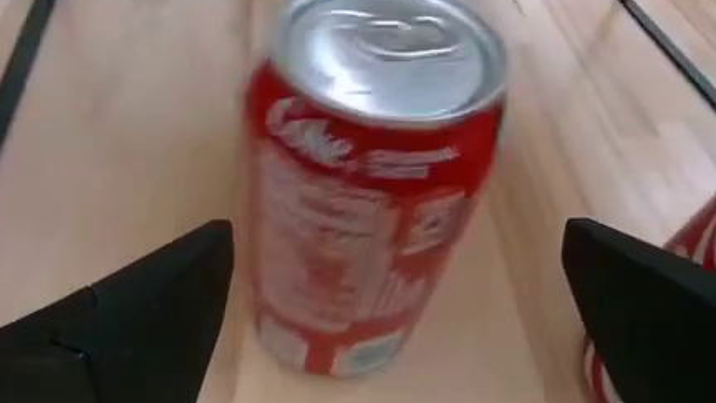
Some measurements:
How far must the jaws travel forward to reach the level of the Coca-Cola can at pixel x=375, y=103, in cm? No need to be exact. Digits only.
1

Gripper vs the Coca-Cola can at pixel x=375, y=103 in the camera picture: move up or move down to point straight at it?
up

